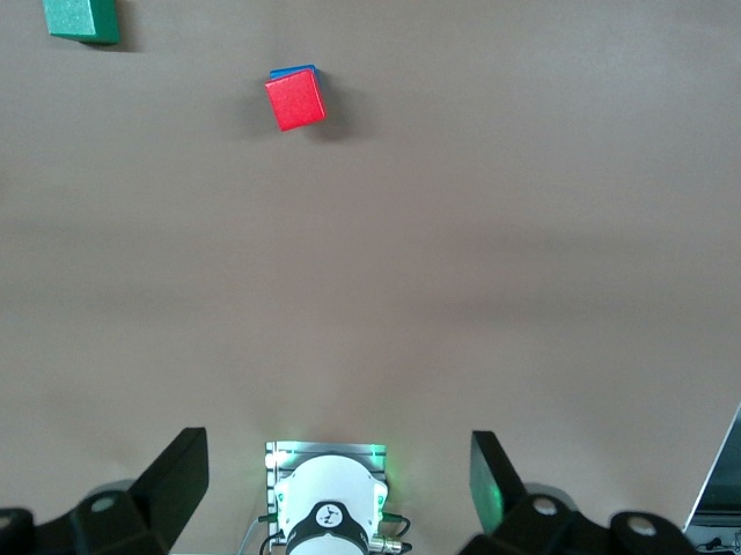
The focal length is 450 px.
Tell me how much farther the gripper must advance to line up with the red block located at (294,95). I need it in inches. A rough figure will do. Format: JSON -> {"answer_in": 12}
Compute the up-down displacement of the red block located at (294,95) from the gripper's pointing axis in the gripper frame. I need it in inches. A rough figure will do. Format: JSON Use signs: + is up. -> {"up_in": 8}
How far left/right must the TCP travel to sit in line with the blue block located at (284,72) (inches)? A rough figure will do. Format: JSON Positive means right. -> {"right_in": -3}
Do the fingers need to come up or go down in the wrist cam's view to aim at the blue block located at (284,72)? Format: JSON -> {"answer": "up"}
